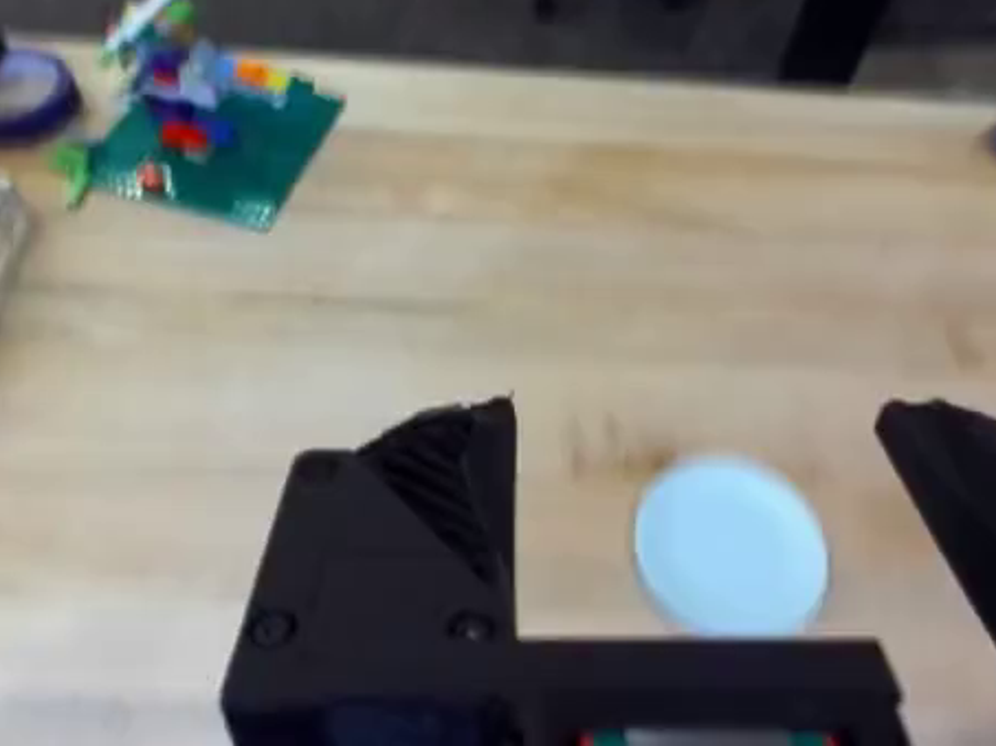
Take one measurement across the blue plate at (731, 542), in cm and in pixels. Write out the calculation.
Physical size ≈ 11.5 cm
Edges: (634, 546), (825, 546)
Size in pixels = 825 − 634 = 191 px
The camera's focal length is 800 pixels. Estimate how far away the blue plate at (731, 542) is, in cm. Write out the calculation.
Distance from the camera = focal length × physical size / size in pixels = 800 × 11.5 / 191 = 48.2 cm
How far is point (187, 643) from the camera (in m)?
0.433
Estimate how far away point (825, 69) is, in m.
1.664
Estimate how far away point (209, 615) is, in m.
0.442
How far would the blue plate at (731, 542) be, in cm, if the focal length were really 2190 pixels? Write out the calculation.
Distance from the camera = focal length × physical size / size in pixels = 2190 × 11.5 / 191 = 131.9 cm
